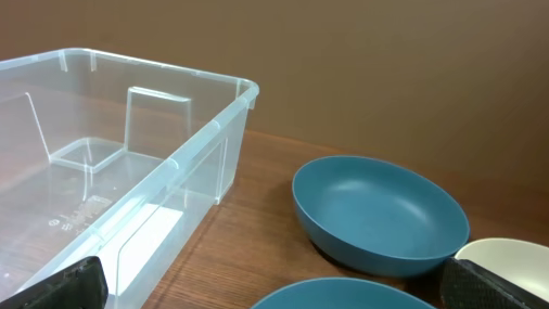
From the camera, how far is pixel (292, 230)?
41.3 centimeters

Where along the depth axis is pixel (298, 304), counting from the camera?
27.9 centimeters

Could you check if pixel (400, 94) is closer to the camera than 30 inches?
yes

